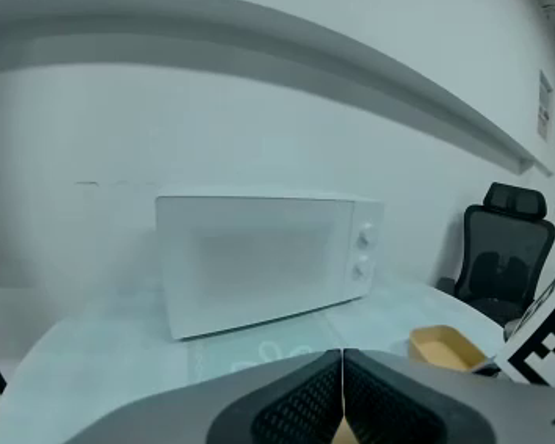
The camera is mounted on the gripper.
In this image, the depth of the tan container at x=447, y=345 is roughly 34.8 cm.
Measured from the camera, the white microwave at x=264, y=261 is 41.8 cm away.
Measured from the camera, pixel x=356, y=85 is 79.8 cm away.
